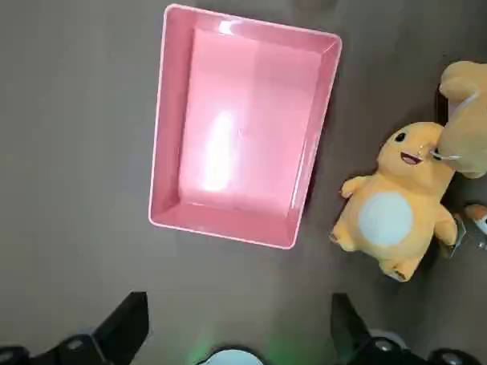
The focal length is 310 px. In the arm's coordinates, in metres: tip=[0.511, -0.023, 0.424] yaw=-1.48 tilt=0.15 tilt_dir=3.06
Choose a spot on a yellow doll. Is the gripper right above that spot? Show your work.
Yellow doll: at (393, 214)
Spot straight below the gripper: (263, 160)
Error right in the picture ≈ 0.200 m
Error up in the picture ≈ -0.064 m
Picture right, in the arm's axes = (cos(yaw), sin(yaw)) = (cos(-1.48), sin(-1.48)) = (0.091, -0.996)
Picture up, in the arm's axes = (-sin(yaw), cos(yaw)) = (0.996, 0.091)
Move = error right × picture right + error up × picture up = 0.200 × (0.091, -0.996) + (-0.064) × (0.996, 0.091) = (-0.046, -0.205) m
Target = tip + move = (0.511, -0.023) + (-0.046, -0.205) = (0.465, -0.228) m
Length of the move = √((-0.046)² + (-0.205)²) = 0.210 m
Lined up (within 0.02 m)? 0.210 ≥ 0.02, so no
